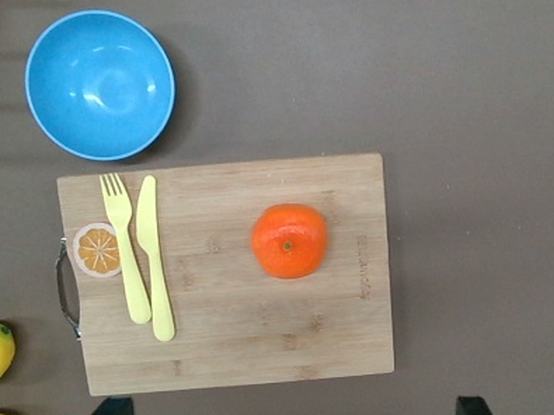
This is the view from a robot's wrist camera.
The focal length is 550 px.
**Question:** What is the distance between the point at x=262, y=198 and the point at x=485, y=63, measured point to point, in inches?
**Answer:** 10.5 in.

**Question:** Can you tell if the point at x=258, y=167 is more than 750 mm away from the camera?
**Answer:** No.

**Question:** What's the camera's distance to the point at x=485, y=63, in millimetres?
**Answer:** 535 mm.

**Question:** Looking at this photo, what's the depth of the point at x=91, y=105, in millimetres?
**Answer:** 551 mm.

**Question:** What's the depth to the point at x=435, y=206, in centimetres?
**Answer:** 56.0 cm.

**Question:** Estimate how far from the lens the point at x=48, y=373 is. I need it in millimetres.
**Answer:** 614 mm.

